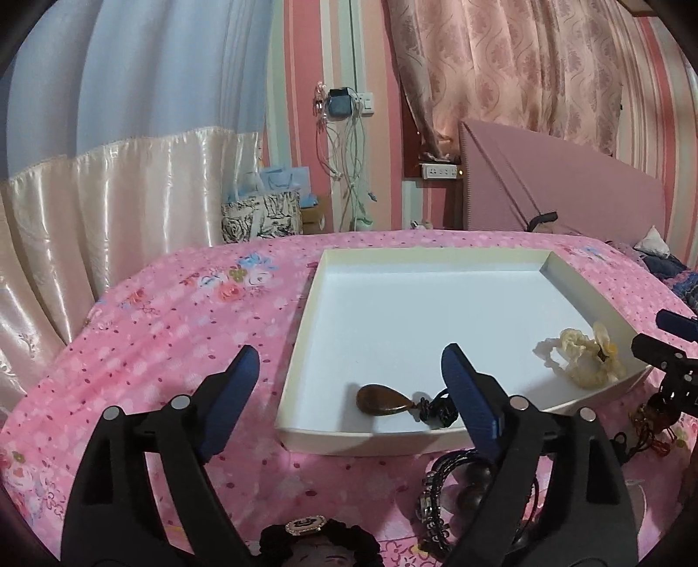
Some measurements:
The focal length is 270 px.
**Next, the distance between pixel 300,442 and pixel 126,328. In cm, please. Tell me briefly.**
The actual distance between pixel 300,442 and pixel 126,328 is close to 25.7 cm.

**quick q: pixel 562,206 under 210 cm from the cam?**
Yes.

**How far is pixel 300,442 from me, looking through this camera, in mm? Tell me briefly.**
The z-distance from the camera to pixel 300,442 is 132 mm.

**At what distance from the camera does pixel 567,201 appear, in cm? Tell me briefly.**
Along the camera's viewing axis, pixel 567,201 is 92.0 cm out.

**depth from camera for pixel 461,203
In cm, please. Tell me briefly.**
The camera sees pixel 461,203 at a depth of 101.4 cm.

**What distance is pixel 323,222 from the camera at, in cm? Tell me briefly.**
Pixel 323,222 lies at roughly 100.9 cm from the camera.

